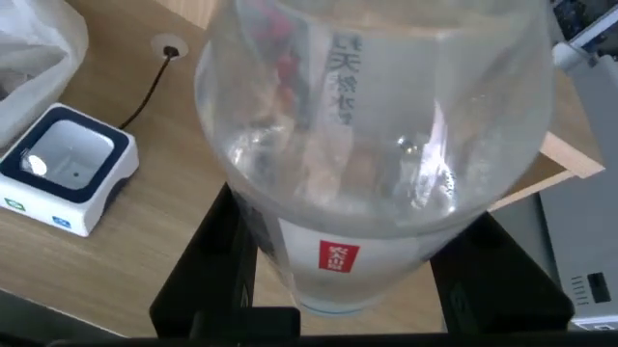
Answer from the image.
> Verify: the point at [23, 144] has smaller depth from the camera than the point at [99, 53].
yes
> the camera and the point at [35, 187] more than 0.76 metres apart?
no
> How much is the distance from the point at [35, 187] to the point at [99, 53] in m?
0.247
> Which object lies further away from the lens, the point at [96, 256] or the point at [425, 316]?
point at [425, 316]
